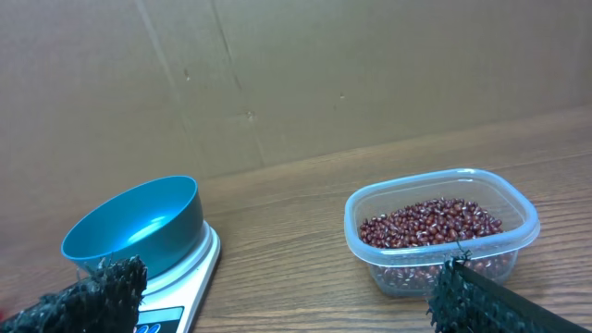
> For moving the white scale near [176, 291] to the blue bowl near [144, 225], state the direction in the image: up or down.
Up
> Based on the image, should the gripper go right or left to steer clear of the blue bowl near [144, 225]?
Right
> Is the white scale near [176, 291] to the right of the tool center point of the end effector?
No
